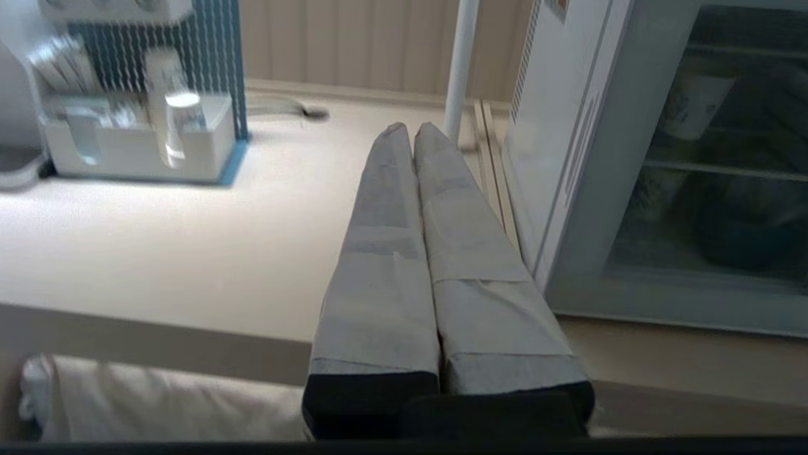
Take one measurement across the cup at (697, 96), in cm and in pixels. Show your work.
Physical size ≈ 10.0 cm
Edge pixels: (679, 138), (713, 61)
Apparent size = √((713 − 679)² + (138 − 61)²) = 84 px
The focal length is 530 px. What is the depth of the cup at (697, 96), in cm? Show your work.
Depth = focal length × physical size ÷ apparent size = 530 × 10.0 ÷ 84 = 63.1 cm
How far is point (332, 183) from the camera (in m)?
0.928
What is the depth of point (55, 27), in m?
0.891
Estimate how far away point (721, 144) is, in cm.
75.4
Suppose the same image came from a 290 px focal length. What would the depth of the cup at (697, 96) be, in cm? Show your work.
Depth = focal length × physical size ÷ apparent size = 290 × 10.0 ÷ 84 = 34.5 cm
